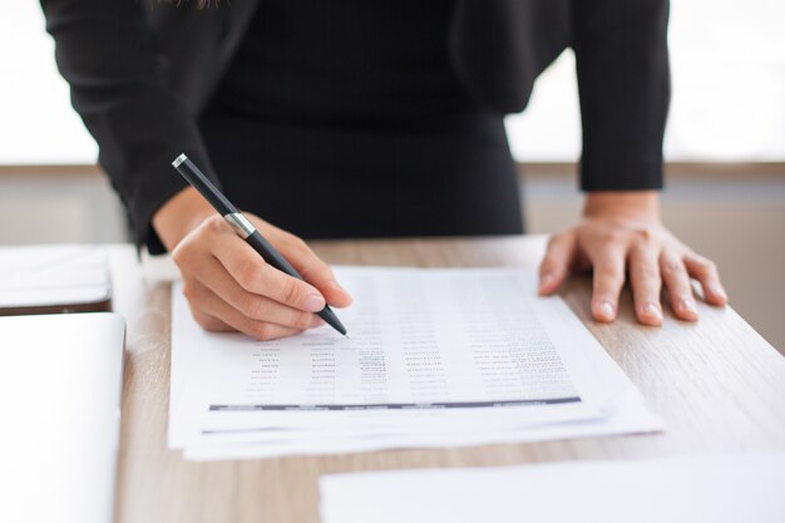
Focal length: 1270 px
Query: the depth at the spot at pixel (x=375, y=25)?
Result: 102.3cm
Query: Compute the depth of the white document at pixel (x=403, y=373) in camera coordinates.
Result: 68.8cm
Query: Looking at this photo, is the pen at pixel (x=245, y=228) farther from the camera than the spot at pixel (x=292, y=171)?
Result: nope
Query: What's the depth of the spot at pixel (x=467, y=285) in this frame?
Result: 82.4cm
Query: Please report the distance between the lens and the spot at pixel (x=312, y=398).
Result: 66.0cm
